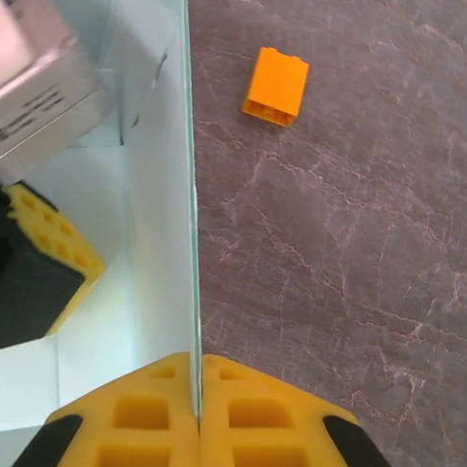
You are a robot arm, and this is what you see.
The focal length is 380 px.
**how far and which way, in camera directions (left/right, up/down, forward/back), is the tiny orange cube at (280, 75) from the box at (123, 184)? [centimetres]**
right: 9 centimeters, then up: 7 centimeters, then forward: 2 centimeters

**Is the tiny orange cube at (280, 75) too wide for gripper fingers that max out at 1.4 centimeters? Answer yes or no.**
yes

